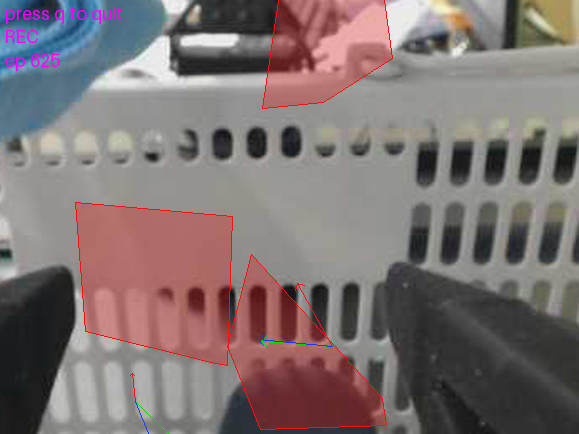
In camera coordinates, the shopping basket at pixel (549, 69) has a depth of 404 millimetres.
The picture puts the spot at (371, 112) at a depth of 404 millimetres.
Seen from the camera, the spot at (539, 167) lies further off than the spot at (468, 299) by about 283 millimetres.
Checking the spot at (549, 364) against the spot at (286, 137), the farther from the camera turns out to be the spot at (286, 137).
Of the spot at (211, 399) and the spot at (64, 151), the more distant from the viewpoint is the spot at (211, 399).
